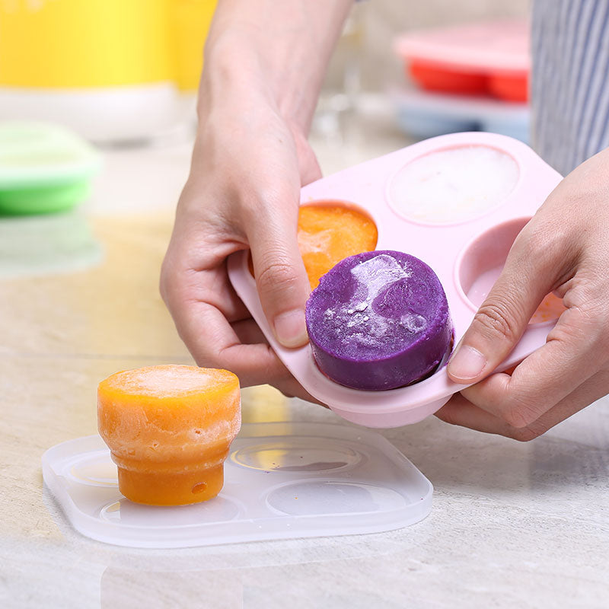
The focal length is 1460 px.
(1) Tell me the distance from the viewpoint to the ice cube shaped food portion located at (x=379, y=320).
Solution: 60.0cm
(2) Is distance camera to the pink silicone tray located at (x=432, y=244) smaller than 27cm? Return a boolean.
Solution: False
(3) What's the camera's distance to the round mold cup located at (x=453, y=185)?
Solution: 69.9cm
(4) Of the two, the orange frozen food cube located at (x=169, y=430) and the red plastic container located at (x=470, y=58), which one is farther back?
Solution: The red plastic container
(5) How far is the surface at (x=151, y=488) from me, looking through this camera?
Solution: 60.0cm
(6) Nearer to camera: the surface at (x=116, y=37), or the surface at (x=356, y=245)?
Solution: The surface at (x=356, y=245)
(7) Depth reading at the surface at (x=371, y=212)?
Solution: 69.6cm
